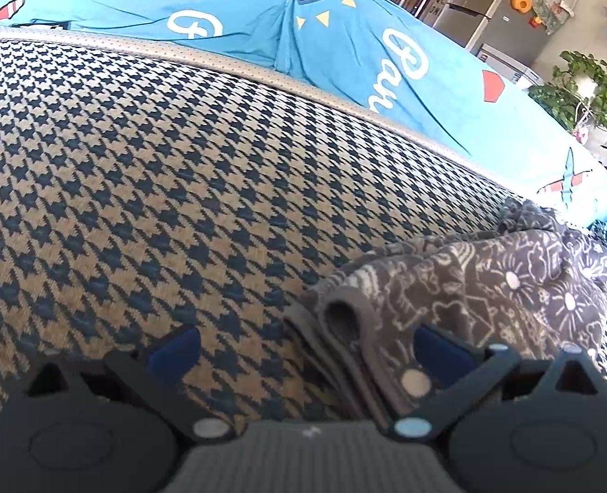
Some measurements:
| additional distance pixel (73,170) beyond pixel (394,413) | 4.7 cm. |
| lens-to-pixel (441,24) distance | 217.5 cm. |
| lens-to-pixel (491,69) distance | 46.7 cm. |
